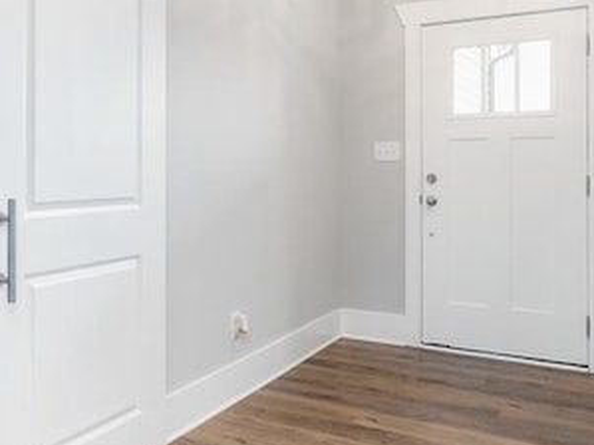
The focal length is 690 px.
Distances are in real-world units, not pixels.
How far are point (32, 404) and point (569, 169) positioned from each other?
10.4 feet

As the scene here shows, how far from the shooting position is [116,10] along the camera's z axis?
2351 millimetres

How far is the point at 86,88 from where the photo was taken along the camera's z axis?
223cm

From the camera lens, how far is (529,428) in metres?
3.26

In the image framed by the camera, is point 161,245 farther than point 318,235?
No

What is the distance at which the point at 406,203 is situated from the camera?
4.48m

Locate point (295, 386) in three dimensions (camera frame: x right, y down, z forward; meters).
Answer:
(-0.03, 0.82, 3.66)

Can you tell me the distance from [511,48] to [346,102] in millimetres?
1026

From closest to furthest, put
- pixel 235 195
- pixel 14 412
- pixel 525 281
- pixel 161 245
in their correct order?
pixel 14 412
pixel 161 245
pixel 235 195
pixel 525 281

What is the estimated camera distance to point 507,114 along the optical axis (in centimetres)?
420

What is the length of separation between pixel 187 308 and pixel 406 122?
209 cm

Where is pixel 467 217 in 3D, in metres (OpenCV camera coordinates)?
(1.00, -0.04, 4.35)

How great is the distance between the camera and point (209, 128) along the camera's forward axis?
3100 millimetres

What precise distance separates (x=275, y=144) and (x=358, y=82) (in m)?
1.06

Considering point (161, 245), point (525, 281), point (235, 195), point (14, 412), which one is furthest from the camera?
point (525, 281)

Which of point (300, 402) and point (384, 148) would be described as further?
point (384, 148)

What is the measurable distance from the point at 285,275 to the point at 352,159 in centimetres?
110

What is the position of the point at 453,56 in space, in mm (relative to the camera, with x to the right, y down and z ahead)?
(934, -1012, 4290)

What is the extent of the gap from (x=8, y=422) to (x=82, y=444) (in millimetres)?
368

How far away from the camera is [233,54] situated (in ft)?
10.7

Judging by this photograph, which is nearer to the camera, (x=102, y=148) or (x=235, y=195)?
(x=102, y=148)

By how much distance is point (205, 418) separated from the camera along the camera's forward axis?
3122mm

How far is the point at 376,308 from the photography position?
4595 mm
